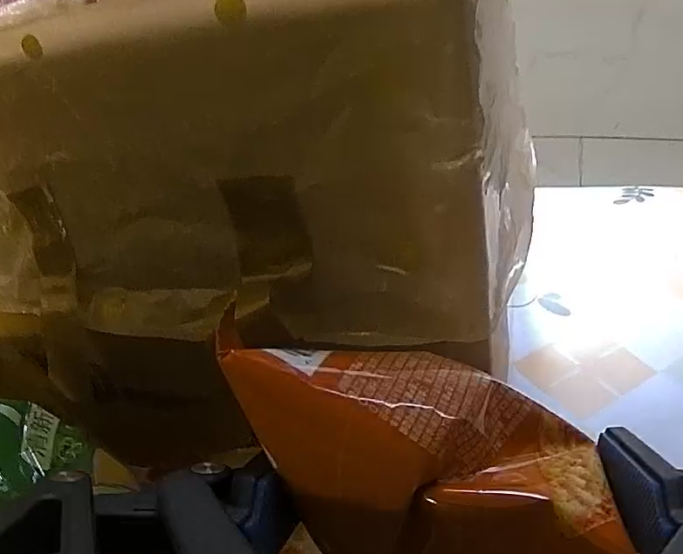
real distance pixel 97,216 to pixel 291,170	3.6 in
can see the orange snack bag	1
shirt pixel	No shirt visible
